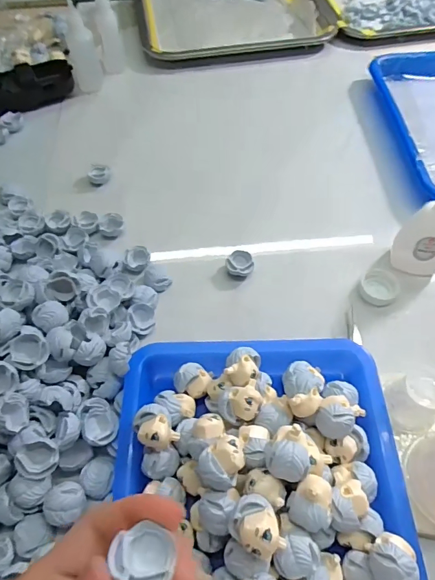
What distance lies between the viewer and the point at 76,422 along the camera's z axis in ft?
0.858

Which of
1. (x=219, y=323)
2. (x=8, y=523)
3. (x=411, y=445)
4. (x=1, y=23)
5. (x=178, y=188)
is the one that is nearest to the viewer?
(x=8, y=523)

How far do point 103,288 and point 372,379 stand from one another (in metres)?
0.205

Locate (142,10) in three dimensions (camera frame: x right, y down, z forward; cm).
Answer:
(-10.8, -40.2, 58.6)

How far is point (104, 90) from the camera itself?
0.510m

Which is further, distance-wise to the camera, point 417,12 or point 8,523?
point 417,12

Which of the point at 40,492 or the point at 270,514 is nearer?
the point at 270,514

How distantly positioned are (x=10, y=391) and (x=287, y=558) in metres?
0.189

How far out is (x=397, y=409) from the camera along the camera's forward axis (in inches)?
11.16

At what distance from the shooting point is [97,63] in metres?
0.505

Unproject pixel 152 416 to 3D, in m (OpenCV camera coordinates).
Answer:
(-0.041, 0.079, 0.255)

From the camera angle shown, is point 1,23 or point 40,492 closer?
point 40,492

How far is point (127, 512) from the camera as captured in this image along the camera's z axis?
0.523ft

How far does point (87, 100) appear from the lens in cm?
50.0

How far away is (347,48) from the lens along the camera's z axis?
1.776ft

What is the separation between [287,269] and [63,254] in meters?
0.198

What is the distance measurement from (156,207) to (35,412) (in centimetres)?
23.3

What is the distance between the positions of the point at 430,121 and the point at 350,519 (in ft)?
1.375

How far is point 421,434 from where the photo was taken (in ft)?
0.902

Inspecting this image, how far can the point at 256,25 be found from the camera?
0.580 metres

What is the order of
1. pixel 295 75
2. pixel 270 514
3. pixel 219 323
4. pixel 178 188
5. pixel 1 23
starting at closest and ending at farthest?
pixel 270 514 < pixel 219 323 < pixel 178 188 < pixel 295 75 < pixel 1 23

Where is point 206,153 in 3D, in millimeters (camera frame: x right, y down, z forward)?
(-13, -158, 474)

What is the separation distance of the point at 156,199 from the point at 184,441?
0.844ft
